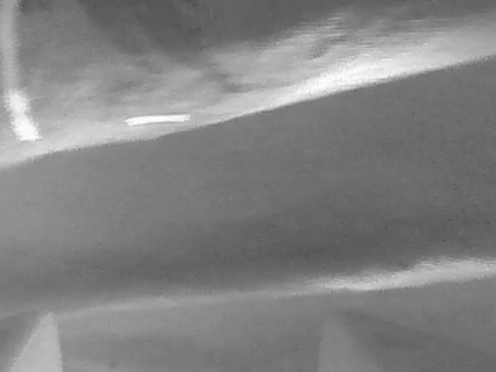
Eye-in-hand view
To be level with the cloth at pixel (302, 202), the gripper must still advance 3.8cm.
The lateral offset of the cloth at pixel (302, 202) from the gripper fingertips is 2.4cm right.
